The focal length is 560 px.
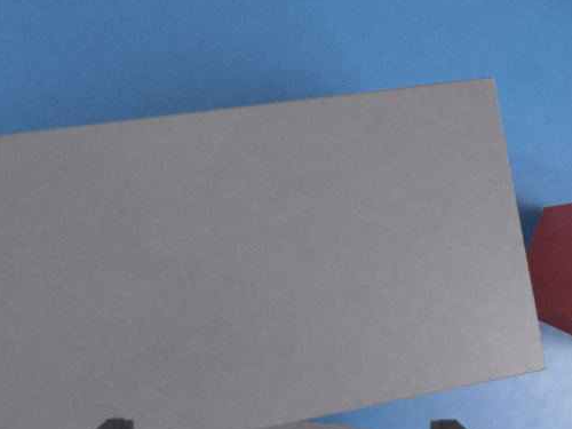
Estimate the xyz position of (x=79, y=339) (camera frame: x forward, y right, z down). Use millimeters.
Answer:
(176, -66, 40)

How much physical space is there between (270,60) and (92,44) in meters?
0.086

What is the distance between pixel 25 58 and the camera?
10.30 inches

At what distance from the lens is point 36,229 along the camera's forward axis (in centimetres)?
17.7

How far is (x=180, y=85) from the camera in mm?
270

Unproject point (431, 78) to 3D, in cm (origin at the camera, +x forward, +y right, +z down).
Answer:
(28.9, 7.6, -7.1)

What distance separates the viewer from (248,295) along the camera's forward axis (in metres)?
0.185

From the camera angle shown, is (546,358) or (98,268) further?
(546,358)

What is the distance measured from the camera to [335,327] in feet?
0.616

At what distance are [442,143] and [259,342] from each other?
3.73 inches

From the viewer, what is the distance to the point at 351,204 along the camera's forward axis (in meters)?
0.192

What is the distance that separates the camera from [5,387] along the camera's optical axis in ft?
0.565

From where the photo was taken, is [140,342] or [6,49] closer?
[140,342]

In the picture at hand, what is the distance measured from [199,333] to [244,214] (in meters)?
0.042

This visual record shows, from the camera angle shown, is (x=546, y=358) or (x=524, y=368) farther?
(x=546, y=358)

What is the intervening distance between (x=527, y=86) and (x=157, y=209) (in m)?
0.216

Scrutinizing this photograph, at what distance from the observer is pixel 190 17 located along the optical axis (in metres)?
0.274
